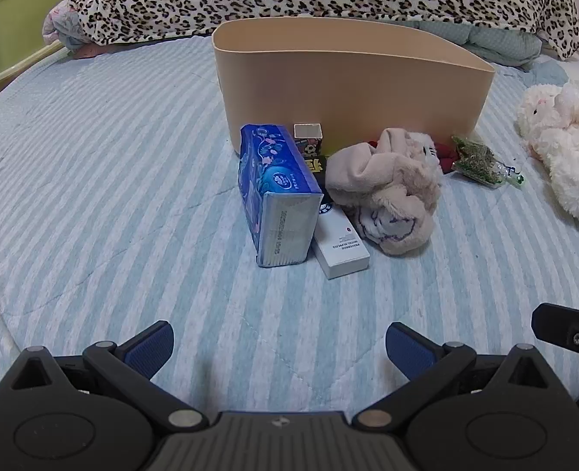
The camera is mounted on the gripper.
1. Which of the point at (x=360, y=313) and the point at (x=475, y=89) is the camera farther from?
The point at (x=475, y=89)
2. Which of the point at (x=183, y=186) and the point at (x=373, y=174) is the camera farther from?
The point at (x=183, y=186)
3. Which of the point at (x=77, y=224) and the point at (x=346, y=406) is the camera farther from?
The point at (x=77, y=224)
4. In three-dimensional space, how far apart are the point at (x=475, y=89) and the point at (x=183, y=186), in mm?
307 millimeters
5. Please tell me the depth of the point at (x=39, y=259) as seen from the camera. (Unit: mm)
232 millimeters
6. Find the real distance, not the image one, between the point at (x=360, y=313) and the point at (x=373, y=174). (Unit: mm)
91 millimeters
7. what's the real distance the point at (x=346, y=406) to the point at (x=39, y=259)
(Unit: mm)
283 millimeters
